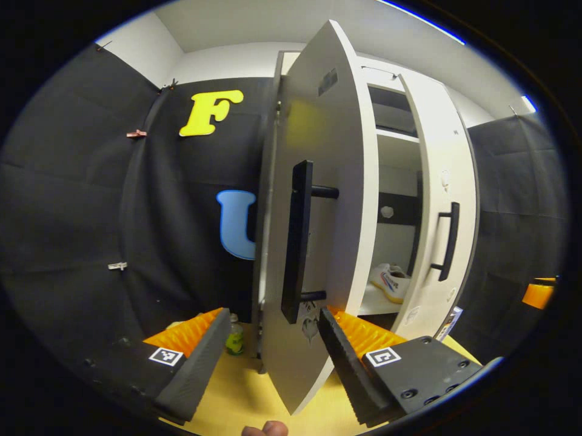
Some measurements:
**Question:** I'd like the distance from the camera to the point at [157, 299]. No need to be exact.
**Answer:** 27 inches

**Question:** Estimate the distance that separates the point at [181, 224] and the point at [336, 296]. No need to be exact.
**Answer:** 31 inches

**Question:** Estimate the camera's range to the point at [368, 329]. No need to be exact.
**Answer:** 4 inches

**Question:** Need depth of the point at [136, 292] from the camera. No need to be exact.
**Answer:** 25 inches

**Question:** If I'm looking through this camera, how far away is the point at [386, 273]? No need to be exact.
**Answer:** 18 inches

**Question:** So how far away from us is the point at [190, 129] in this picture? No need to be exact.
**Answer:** 30 inches

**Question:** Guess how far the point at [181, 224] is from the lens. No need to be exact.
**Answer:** 29 inches

